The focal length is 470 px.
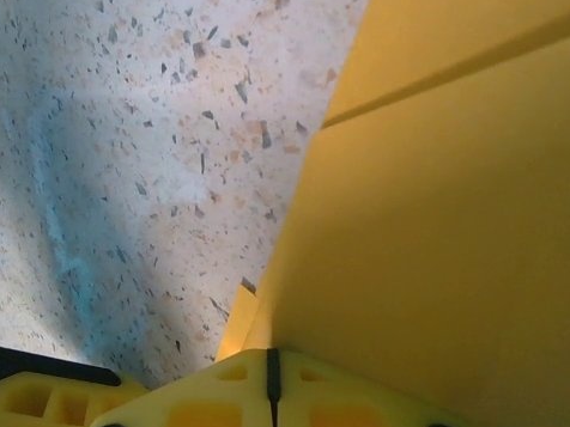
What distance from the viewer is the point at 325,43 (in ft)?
0.218

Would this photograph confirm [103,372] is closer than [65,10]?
No

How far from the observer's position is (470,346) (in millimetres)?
64

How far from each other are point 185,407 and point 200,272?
0.129 ft

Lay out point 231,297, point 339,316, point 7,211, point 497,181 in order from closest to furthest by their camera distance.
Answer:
point 497,181 < point 339,316 < point 231,297 < point 7,211

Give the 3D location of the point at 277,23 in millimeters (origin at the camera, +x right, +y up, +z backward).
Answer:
(-1, 29, -71)

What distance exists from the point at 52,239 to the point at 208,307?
8.4 cm

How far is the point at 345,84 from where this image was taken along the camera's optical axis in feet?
0.216

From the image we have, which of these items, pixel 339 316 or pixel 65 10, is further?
pixel 65 10

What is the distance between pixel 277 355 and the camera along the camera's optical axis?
0.280 feet

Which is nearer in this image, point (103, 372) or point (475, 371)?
point (475, 371)

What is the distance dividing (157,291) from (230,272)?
3.3 cm

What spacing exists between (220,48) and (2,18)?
0.316ft

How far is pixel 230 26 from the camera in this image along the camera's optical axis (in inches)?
3.03

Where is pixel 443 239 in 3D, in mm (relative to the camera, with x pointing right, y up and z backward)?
(21, -3, -62)

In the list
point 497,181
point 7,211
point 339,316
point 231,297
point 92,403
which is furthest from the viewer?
point 7,211

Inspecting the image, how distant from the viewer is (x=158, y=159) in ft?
0.336

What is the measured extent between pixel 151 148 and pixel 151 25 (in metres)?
0.026

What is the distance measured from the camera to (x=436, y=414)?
2.59 inches

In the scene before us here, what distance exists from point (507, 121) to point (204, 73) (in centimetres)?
5.3

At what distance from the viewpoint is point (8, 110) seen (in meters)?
0.152

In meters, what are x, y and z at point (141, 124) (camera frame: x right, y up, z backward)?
(-0.032, 0.020, -0.103)

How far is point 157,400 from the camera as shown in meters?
0.069
